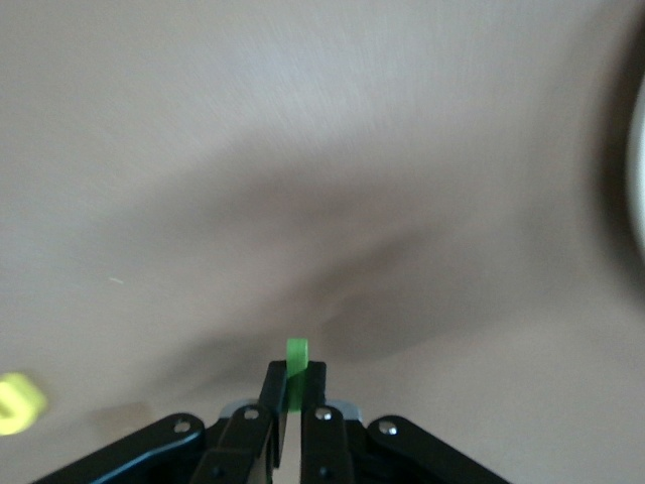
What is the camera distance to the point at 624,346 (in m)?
0.179

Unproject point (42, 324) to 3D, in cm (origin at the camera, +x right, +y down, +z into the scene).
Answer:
(-12.8, 3.7, 17.5)

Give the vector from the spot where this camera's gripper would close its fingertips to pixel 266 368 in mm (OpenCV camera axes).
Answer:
(-16, -2, 17)

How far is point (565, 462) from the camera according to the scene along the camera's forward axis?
0.194m

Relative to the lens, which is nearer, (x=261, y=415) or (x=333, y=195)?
(x=261, y=415)

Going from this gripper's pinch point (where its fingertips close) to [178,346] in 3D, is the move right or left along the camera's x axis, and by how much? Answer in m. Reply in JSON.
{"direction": "left", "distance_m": 0.056}

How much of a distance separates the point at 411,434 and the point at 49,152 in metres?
0.171

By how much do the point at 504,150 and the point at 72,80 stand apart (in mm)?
175

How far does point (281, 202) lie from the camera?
0.163 m

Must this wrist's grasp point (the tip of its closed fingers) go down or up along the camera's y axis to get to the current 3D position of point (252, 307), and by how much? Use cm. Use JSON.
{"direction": "up", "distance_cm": 3.1}

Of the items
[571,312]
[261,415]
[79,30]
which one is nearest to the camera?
[261,415]

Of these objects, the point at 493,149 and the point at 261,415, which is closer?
the point at 261,415

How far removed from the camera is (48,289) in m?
0.172

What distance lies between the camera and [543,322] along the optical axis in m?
0.176

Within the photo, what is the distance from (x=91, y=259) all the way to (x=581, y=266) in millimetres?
214

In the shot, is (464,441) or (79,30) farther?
(464,441)

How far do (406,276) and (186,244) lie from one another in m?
0.096

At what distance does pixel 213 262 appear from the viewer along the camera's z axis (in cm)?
16.9

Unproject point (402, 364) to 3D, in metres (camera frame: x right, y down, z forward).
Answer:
(0.036, 0.056, 0.181)

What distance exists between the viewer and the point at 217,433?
11.7cm

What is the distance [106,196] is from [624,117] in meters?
0.214

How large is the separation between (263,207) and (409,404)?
11.6 centimetres

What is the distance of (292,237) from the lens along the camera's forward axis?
16.7 centimetres

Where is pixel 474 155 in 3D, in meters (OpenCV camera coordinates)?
(0.061, -0.036, 0.159)

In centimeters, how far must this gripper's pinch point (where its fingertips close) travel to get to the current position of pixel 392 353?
4.6

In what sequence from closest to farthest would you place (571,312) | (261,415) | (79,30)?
(261,415), (79,30), (571,312)

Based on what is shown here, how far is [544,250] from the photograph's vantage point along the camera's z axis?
0.551 ft
